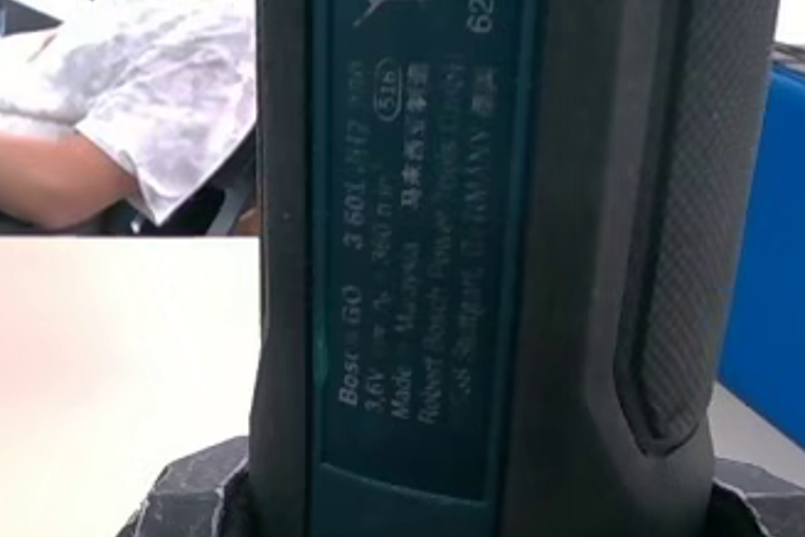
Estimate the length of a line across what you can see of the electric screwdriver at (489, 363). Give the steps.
True size ≈ 3.2 cm
Endpoints: (262, 361), (715, 365)
Size in the image = √((715 - 262)² + (365 - 361)²) = 453 px
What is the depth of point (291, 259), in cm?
6.4
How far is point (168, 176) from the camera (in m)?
1.045
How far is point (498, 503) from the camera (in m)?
0.064
